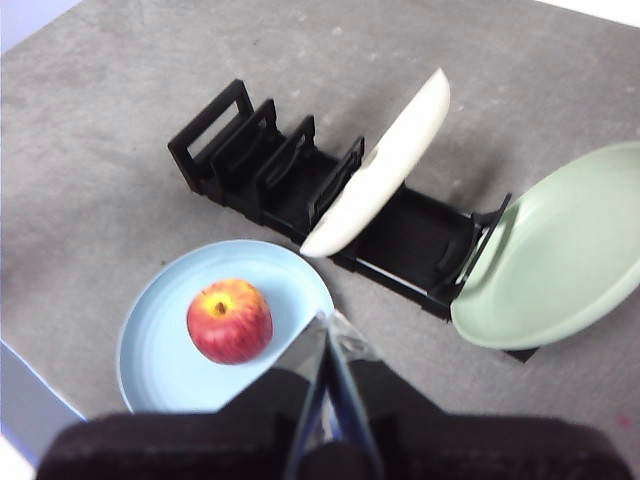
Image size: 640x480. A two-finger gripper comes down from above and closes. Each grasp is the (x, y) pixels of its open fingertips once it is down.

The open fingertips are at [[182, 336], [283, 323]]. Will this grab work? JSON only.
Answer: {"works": true}

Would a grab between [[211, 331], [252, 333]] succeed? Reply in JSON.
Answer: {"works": false, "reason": "too_narrow"}

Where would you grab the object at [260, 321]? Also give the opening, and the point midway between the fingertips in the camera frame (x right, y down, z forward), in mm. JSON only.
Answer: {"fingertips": [[188, 357], [275, 295]], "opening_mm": 90, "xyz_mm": [-83, 76, 398]}

